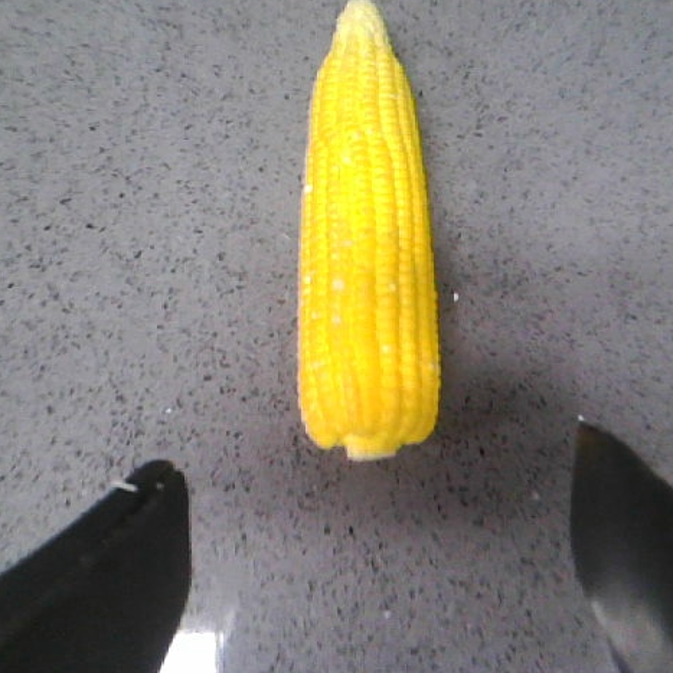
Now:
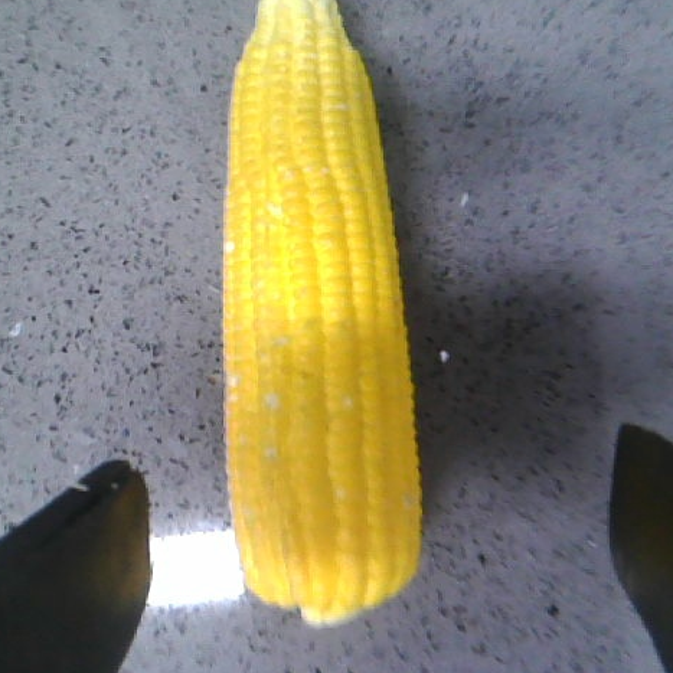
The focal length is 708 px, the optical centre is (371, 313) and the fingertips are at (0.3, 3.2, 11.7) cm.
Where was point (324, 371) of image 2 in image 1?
[376, 266]
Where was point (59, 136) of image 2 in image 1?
[181, 122]
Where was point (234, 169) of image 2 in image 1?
[314, 137]
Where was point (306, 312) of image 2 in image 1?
[365, 224]
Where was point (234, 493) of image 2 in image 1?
[303, 358]
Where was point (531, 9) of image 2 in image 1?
[525, 59]
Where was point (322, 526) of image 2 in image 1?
[371, 370]
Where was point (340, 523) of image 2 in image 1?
[384, 370]
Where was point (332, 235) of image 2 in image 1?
[385, 176]
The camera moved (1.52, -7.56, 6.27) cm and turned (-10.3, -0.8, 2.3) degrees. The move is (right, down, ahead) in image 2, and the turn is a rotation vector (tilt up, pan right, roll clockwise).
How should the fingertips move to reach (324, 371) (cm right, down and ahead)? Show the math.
In image 1: (376, 266)
Lens distortion: small
With the camera's turn undone = (376, 266) rotated by (10.3, 0.8, -2.3) degrees = (382, 135)
Shift in y = 135 - 371 = -236 px
Pixels from centre = 135 - 313 = -178 px
Depth = (focal length · move down - pixels from centre · move ahead) / shift = (708 · (-7.56) - (-178) · 6.27) / (-236) = (-5352.48 - (-1116.06)) / (-236) = -4236.42 / (-236) = 18.0 cm
Right of the camera = (x - centre x) · depth / focal length = (324 - 371) · 18.0 / 708 = -1.2 cm
Down from the camera = (y - centre y) · depth / focal length = (371 - 313) · 18.0 / 708 = 1.5 cm
Offset = (right, down, depth) - fingertips = (-1.2, 1.5, 18.0) - (0.3, 3.2, 11.7) = (-1.5, -1.7, 6.3) cm
Is that point where the fingertips would close? no
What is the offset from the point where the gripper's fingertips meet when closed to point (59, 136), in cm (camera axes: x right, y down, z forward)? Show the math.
In image 1: (181, 122)
Lens distortion: small
With the camera's turn undone = (181, 122) rotated by (10.3, 0.8, -2.3) degrees = (169, -14)
Shift in y = -14 - 136 = -150 px
Pixels from centre = -14 - 313 = -327 px
Depth = (focal length · move down - pixels from centre · move ahead) / shift = (708 · (-7.56) - (-327) · 6.27) / (-150) = (-5352.48 - (-2050.29)) / (-150) = -3302.19 / (-150) = 22.0 cm
Right of the camera = (x - centre x) · depth / focal length = (59 - 371) · 22.0 / 708 = -9.7 cm
Down from the camera = (y - centre y) · depth / focal length = (136 - 313) · 22.0 / 708 = -5.5 cm
Offset = (right, down, depth) - fingertips = (-9.7, -5.5, 22.0) - (0.3, 3.2, 11.7) = (-10.0, -8.7, 10.3) cm
Is that point where the fingertips would close? no
